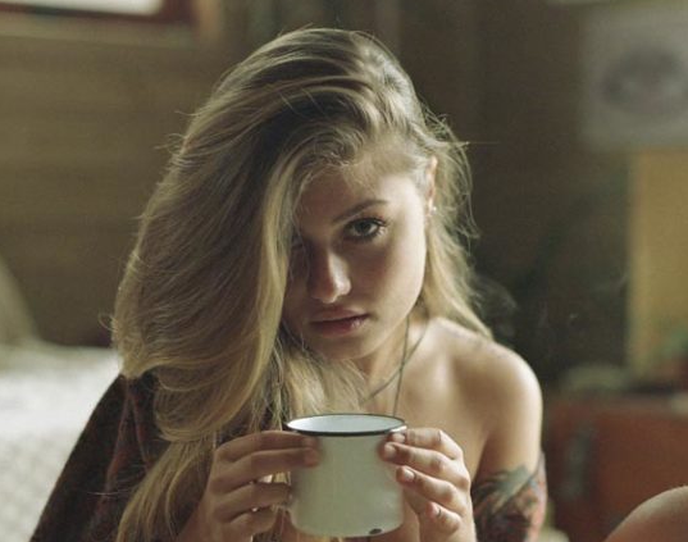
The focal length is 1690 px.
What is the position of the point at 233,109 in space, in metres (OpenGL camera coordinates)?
(-0.09, 0.13, -1.42)

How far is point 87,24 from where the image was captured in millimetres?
4337

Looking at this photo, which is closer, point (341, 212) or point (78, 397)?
point (341, 212)

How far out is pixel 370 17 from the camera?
4711mm

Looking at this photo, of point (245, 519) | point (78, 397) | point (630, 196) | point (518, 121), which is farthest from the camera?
point (518, 121)

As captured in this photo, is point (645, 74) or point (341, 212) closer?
point (341, 212)

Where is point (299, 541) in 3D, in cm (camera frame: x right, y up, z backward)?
(-4, -24, -147)

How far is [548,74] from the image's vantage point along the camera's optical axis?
462cm

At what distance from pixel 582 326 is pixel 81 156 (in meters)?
2.12

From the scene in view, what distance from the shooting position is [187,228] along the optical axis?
1.41 metres

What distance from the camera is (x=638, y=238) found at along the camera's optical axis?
375 cm

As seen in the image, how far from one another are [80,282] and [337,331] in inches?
120

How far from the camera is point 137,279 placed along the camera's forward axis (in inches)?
57.3

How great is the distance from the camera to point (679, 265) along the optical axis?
12.3ft

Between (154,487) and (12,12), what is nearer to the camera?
(154,487)

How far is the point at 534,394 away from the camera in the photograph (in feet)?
5.24

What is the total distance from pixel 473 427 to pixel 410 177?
255mm

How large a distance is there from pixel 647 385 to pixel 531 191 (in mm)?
1130

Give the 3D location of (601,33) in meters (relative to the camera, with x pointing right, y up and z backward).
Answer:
(0.68, 0.62, -4.45)

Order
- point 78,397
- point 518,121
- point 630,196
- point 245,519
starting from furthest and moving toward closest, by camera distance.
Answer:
point 518,121 → point 630,196 → point 78,397 → point 245,519

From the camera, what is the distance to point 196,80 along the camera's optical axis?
4515mm

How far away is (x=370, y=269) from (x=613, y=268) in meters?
3.04

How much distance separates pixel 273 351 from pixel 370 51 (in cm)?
28
